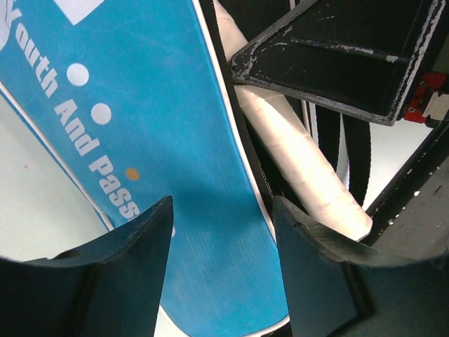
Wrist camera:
| the blue bag near (114, 82) left/right of gripper | left |
| lateral correction for the white tube near (304, 168) | right |
| forward distance from the gripper tips along the tool axis to the white tube near (304, 168) | 1.1 cm |
| camera-to-blue bag near (114, 82) distance | 14.5 cm |
